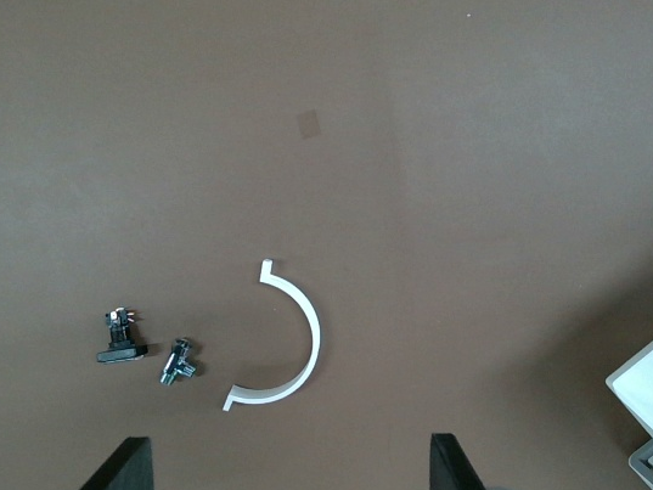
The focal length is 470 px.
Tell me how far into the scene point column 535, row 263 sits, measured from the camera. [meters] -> 0.559 m
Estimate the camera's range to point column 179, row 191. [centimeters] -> 57.1 cm
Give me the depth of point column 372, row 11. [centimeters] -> 54.2 cm
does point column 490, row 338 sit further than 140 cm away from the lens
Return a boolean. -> false
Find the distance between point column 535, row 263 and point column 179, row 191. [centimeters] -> 43.5 cm
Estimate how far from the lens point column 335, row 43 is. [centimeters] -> 54.7 cm
